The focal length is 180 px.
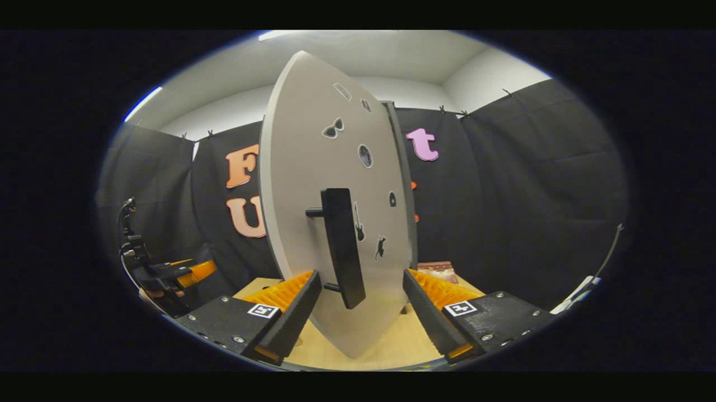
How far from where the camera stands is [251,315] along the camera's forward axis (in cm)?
4.9

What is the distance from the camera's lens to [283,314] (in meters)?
0.062

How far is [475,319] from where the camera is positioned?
0.142ft

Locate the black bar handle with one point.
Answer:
[340,246]
